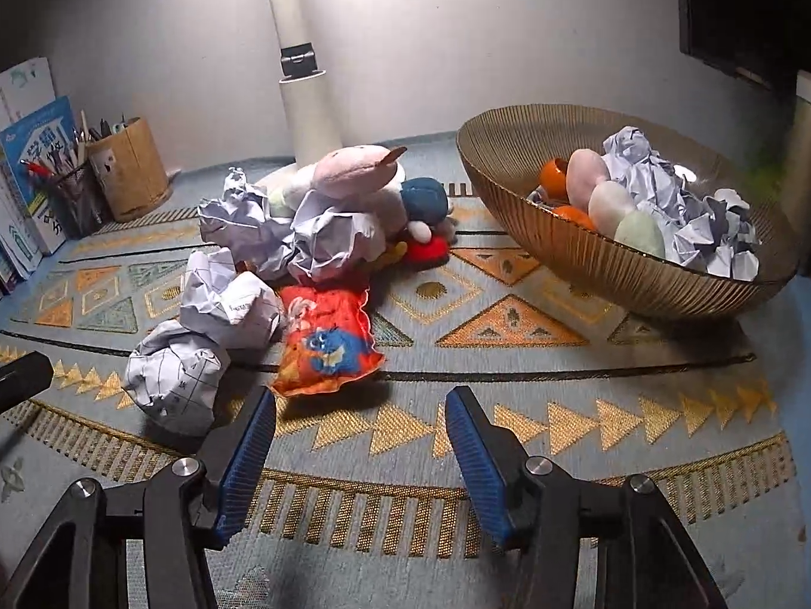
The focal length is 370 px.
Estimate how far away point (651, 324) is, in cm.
17.1
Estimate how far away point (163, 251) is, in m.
0.33
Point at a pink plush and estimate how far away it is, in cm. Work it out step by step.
Position in the image: (351, 171)
Opposite edges: (313, 179), (396, 162)
Size in pixels = sqrt((396 - 313)^2 + (179 - 162)^2) = 85 px
True size: about 4.8 cm
Depth = focal length * true size / size in pixels = 370 * 4.8 / 85 = 20.9 cm
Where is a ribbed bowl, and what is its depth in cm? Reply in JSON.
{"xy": [507, 144], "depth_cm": 28.2}
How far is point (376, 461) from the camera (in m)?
0.15
